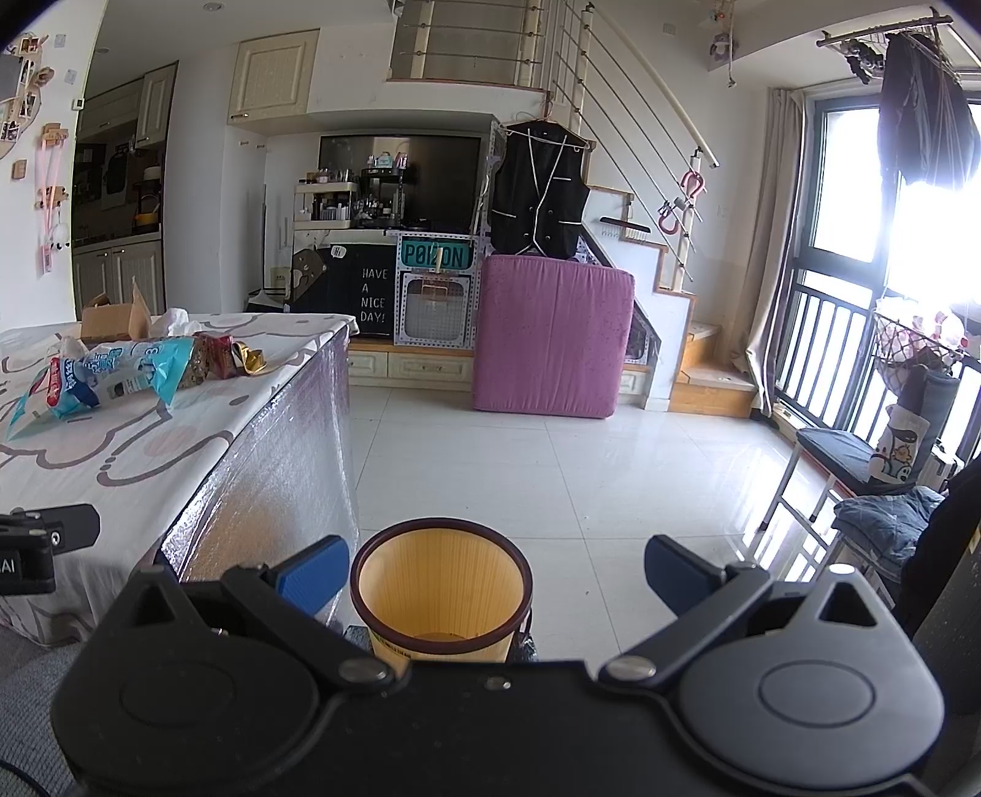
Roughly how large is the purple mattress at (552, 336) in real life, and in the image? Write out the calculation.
Actual span ≈ 75.4 cm
Edges: (546, 413), (559, 260)
Span in pixels = √((559 − 546)² + (413 − 260)²) = 154 px
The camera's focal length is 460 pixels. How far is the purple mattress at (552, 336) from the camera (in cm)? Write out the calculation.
Depth = focal length × actual span / span in pixels = 460 × 75.4 / 154 = 225.2 cm
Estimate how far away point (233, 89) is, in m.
1.597
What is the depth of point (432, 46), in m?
1.660
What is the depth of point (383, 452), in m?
1.850
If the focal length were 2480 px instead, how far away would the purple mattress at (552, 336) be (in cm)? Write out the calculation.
Depth = focal length × actual span / span in pixels = 2480 × 75.4 / 154 = 1214.2 cm
